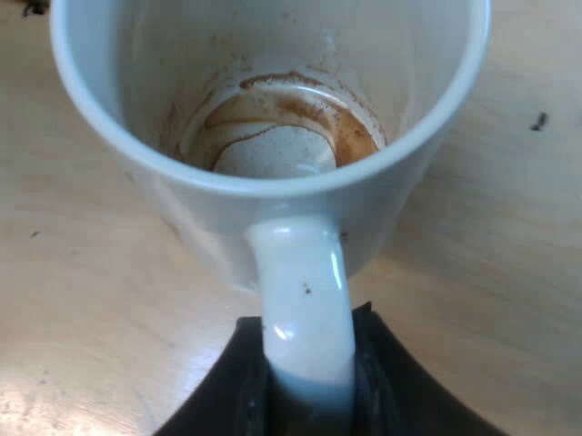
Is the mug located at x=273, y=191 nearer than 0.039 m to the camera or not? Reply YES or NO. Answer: NO
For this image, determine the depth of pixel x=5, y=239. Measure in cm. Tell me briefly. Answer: The camera sees pixel x=5, y=239 at a depth of 32.5 cm.
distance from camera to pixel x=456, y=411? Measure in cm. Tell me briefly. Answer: Relative to the camera, pixel x=456, y=411 sits at a depth of 7.5 cm.
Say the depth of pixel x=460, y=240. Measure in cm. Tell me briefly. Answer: Pixel x=460, y=240 lies at roughly 31.5 cm from the camera.
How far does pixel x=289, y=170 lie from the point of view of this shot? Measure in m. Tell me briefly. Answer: The camera is separated from pixel x=289, y=170 by 0.190 m.
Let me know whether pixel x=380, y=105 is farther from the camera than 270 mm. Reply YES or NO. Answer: NO
